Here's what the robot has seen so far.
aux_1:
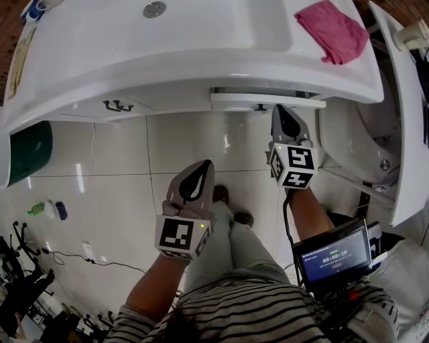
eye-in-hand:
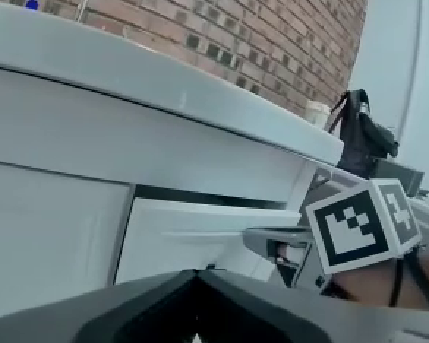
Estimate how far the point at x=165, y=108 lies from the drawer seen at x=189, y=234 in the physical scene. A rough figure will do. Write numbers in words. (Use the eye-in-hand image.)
Sixteen centimetres.
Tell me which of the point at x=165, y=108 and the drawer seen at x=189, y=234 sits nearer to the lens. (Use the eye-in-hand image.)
The point at x=165, y=108.
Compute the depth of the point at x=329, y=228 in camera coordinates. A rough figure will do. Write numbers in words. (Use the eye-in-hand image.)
Eighteen centimetres.
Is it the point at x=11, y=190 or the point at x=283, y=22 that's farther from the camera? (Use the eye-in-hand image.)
The point at x=283, y=22.
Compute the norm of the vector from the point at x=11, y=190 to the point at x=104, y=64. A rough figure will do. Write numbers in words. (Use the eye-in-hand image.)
Sixteen centimetres.
